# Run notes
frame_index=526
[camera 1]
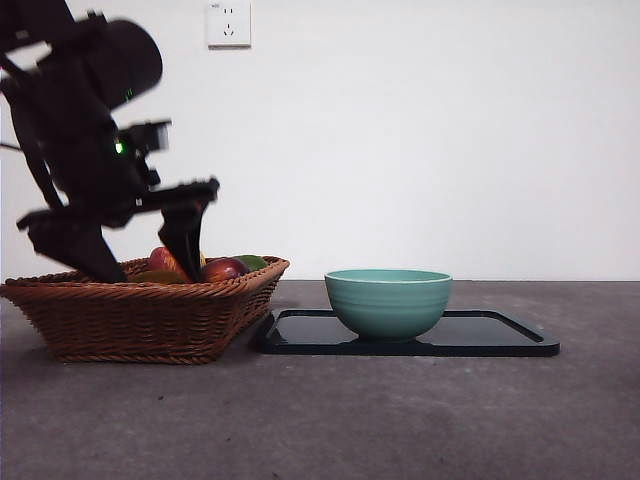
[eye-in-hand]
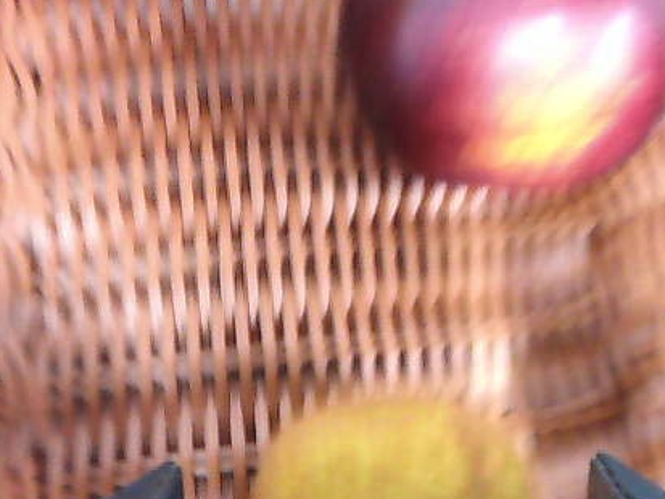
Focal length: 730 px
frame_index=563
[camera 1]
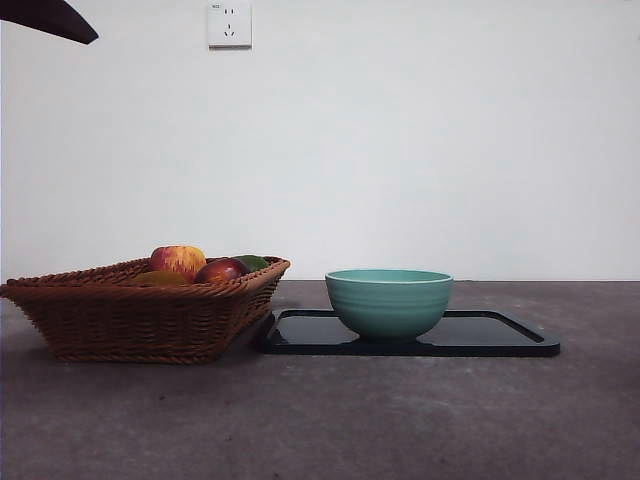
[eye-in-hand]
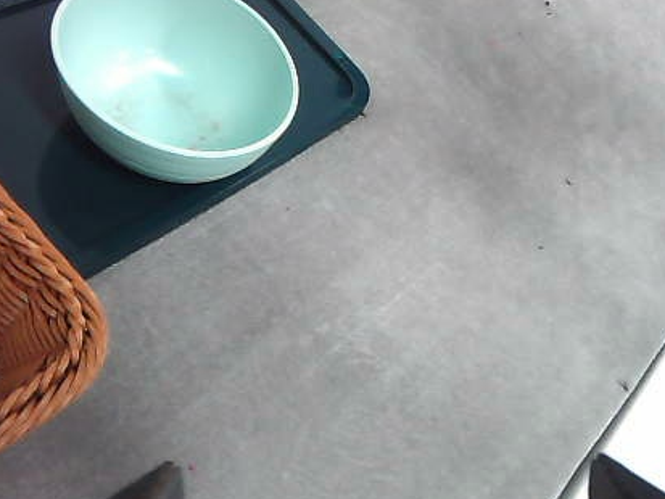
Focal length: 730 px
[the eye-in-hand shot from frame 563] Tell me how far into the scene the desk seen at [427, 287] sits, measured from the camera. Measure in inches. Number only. 17.3
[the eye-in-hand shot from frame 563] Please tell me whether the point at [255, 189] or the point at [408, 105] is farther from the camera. point at [408, 105]
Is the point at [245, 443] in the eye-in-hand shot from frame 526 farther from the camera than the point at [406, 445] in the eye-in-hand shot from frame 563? no
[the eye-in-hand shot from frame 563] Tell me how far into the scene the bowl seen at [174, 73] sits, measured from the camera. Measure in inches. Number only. 17.4
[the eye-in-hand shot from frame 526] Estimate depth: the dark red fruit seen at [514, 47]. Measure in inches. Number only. 5.1
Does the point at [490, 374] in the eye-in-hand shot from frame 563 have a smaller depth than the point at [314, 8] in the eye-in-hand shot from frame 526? no
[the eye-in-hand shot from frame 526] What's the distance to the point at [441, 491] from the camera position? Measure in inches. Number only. 4.3
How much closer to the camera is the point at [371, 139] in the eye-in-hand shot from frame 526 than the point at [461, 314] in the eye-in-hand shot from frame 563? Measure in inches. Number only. 10.2
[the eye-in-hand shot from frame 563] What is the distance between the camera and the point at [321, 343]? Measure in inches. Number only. 15.5
